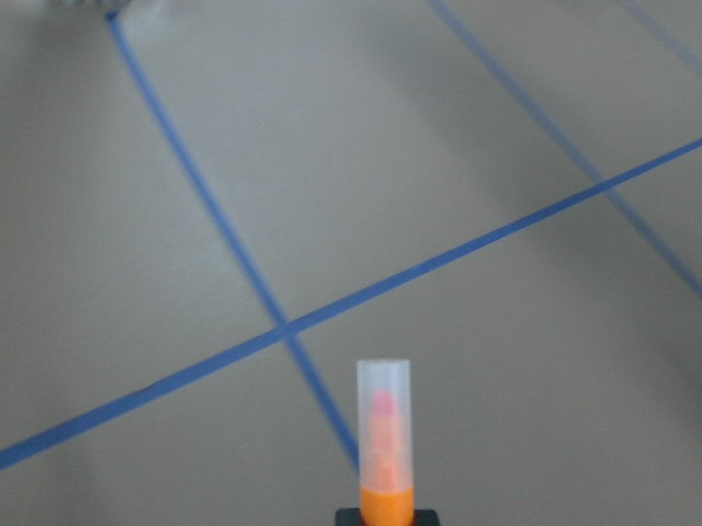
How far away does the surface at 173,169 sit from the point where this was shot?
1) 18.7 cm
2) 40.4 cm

2

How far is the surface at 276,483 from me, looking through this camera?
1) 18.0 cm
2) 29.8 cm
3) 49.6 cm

2

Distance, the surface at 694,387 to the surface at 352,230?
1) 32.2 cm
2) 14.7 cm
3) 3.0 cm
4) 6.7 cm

1

